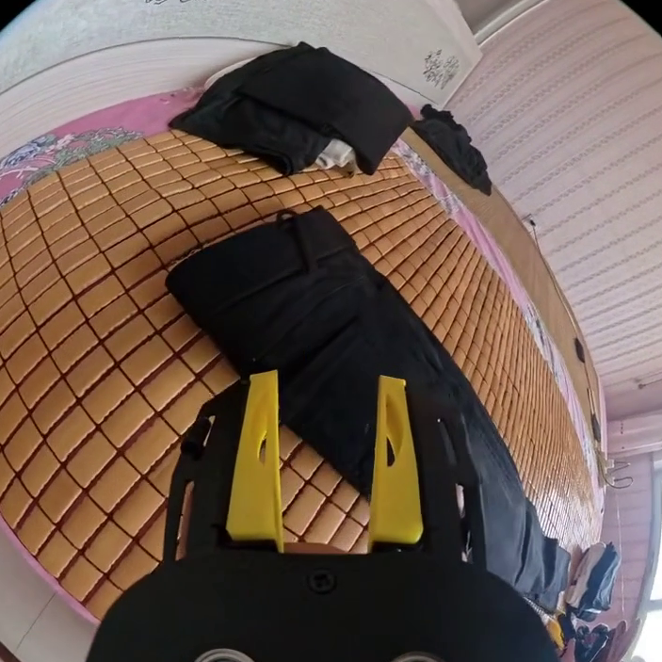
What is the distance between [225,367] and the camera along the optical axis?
0.652ft

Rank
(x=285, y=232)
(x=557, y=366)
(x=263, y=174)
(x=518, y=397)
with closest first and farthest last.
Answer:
(x=285, y=232), (x=263, y=174), (x=518, y=397), (x=557, y=366)

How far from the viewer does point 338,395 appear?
0.217 meters

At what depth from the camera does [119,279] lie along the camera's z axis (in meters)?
0.179

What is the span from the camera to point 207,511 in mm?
56

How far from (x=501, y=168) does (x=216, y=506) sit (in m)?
1.863

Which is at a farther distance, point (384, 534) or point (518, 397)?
point (518, 397)

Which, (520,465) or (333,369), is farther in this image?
(520,465)

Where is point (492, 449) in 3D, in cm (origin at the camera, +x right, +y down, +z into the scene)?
(24.0, 16.6, 32.1)

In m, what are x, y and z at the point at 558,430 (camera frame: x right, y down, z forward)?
(0.645, 0.252, 0.541)

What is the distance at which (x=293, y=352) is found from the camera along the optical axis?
0.690 feet

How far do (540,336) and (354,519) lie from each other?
0.805 meters

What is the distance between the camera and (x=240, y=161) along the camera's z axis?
304 millimetres

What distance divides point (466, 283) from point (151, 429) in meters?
0.530

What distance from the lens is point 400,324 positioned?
29.1 cm

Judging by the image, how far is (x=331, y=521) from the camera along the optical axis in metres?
0.183

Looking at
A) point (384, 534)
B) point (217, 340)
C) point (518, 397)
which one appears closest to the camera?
point (384, 534)

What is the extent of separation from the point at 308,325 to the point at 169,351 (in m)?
0.114

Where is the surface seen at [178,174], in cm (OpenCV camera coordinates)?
(-17.0, -18.4, 24.8)

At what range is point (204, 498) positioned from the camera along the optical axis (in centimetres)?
6.0

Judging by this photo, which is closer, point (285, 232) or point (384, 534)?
point (384, 534)

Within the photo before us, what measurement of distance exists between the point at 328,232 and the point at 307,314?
0.344 ft

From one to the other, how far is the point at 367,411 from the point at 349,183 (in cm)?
36.2
